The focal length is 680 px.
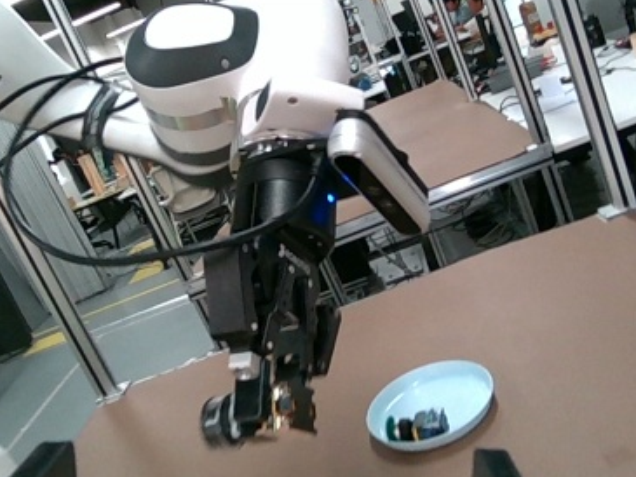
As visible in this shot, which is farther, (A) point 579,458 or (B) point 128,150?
(A) point 579,458

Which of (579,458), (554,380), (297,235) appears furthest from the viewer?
(554,380)

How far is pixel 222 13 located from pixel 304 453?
68.1 centimetres

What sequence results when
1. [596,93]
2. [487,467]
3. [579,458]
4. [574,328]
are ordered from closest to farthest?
[487,467] < [579,458] < [574,328] < [596,93]

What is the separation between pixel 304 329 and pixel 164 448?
81.6 centimetres

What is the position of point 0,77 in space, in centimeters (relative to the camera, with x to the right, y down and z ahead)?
(-26.9, -13.7, 56.6)

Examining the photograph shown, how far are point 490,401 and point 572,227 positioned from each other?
0.577 m

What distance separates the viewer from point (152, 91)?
0.483 meters

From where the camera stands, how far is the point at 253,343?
0.426 metres

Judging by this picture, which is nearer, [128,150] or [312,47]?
[312,47]

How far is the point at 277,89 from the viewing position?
1.417ft

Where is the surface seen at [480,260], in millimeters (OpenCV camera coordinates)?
(329, 44, 1369)

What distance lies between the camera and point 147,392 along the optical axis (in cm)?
141.6

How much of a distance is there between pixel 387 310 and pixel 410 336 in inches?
5.81

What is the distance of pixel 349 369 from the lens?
1159 mm

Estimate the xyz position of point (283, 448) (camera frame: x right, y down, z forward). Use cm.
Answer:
(-5.2, 31.2, 101.5)

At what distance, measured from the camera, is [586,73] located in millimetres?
1229

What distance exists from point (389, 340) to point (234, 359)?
0.802 m

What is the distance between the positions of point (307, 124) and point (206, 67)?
94 mm

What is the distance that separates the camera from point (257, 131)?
442 mm

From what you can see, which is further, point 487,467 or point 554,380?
point 554,380

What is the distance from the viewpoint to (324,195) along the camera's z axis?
446 millimetres

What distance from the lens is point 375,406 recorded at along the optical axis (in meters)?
0.983
